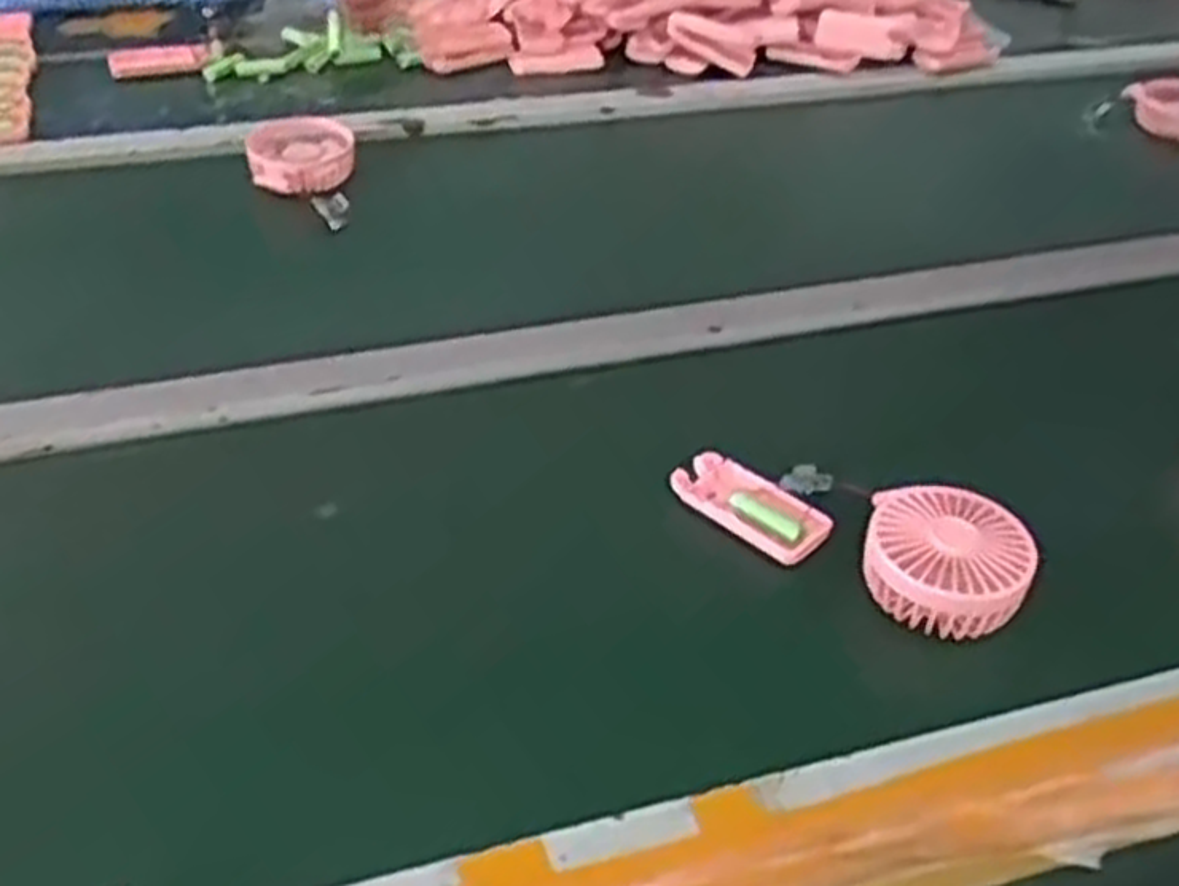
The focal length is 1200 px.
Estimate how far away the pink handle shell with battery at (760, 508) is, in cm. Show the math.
Edges: (678, 467), (817, 549)
True span ≈ 9.7 cm
Span in pixels = √((817 − 678)² + (549 − 467)²) = 161 px
Depth = focal length × true span / span in pixels = 1200 × 9.7 / 161 = 72.3 cm
